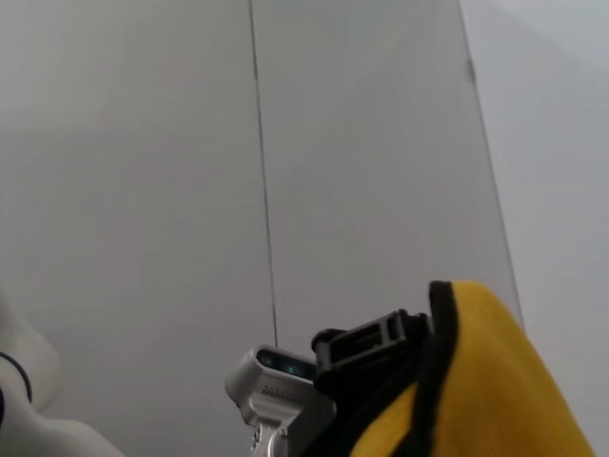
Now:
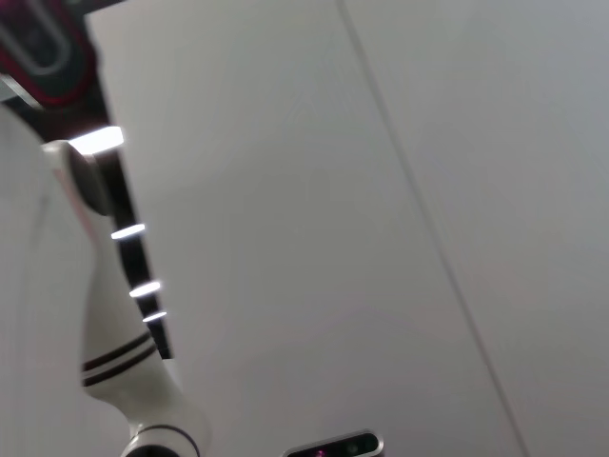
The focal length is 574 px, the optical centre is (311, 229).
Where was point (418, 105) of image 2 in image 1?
[284, 141]
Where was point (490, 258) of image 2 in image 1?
[300, 303]
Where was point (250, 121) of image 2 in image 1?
[115, 90]
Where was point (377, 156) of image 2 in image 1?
[230, 173]
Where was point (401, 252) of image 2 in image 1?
[220, 271]
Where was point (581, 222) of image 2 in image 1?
[386, 296]
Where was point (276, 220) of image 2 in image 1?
[105, 198]
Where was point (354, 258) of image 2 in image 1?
[173, 262]
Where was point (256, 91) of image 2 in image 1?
[132, 64]
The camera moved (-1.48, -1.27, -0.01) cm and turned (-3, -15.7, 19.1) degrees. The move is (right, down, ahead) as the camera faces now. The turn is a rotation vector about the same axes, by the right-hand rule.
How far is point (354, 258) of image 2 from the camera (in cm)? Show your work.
Same point in image 1: (173, 262)
Lens distortion: small
With the camera's turn undone = (173, 262) rotated by (3, 15.7, -19.1) degrees = (343, 248)
Disparity in x = 343 - 354 = -11 px
Pixels from centre = 343 - 311 = 32 px
Depth = (focal length * move right - pixels from centre * move ahead) / disparity = (574 * (-1.48) - 32 * (-0.01)) / (-11) = (-849.52 - (-0.32)) / (-11) = -849.2 / (-11) = 77.2 cm
